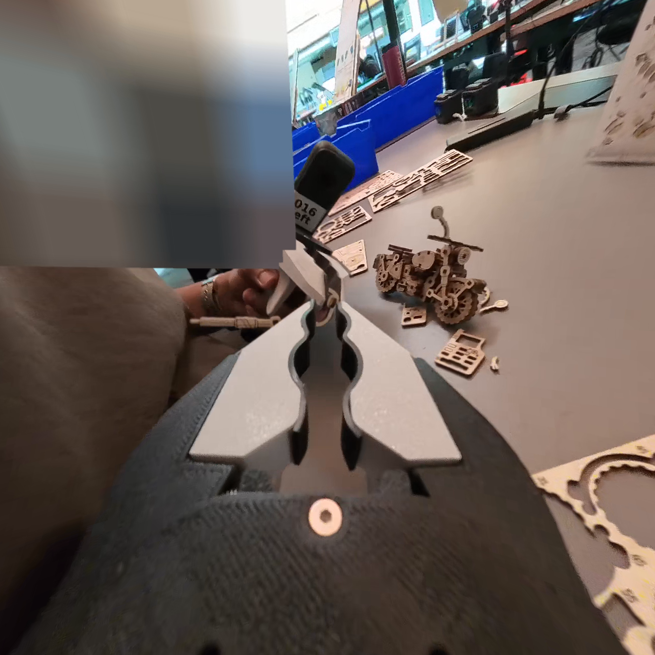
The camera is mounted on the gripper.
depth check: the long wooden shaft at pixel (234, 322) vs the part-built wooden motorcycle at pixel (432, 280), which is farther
The farther one is the long wooden shaft.
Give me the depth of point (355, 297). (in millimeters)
320 millimeters, roughly.
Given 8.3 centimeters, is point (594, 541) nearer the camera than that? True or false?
False.
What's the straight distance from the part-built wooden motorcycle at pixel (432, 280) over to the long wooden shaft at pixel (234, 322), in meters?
It comes to 0.196 meters.
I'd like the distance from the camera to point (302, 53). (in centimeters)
442.4 centimeters or so.
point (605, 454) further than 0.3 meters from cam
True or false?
False.
